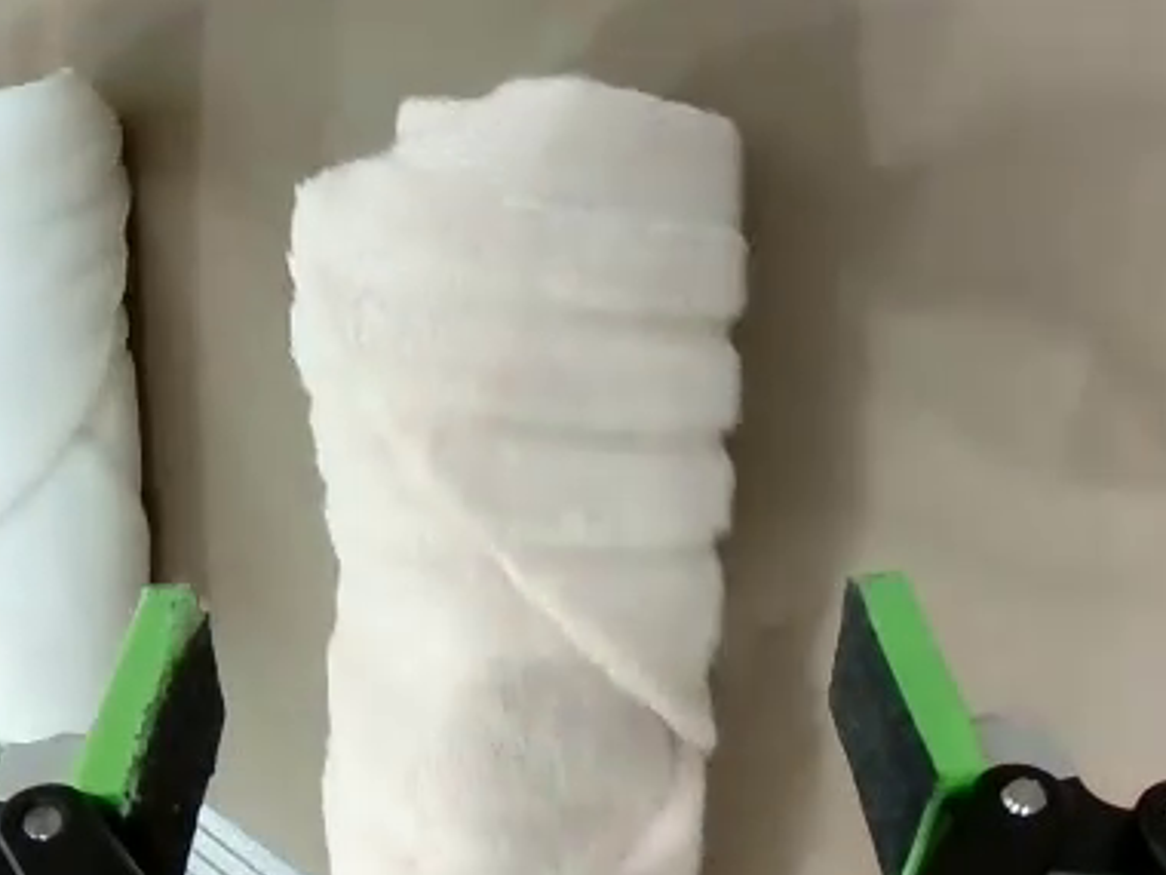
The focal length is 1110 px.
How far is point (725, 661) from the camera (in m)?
0.227
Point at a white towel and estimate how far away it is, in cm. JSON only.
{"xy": [517, 280], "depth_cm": 16.6}
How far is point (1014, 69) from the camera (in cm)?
17.4
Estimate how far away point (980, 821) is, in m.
0.090
